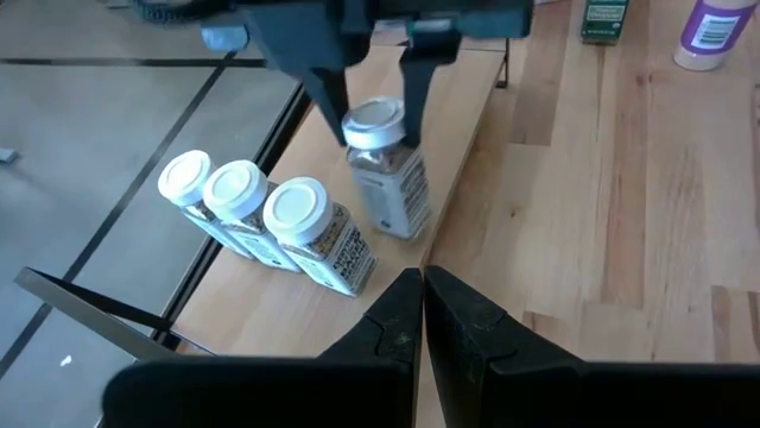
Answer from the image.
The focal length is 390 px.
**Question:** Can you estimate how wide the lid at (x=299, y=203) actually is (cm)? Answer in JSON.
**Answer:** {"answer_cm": 4.3}

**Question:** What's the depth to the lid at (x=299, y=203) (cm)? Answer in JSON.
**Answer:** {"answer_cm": 24.5}

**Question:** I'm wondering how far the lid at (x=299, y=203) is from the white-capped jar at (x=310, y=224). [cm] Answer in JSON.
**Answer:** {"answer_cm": 1.8}

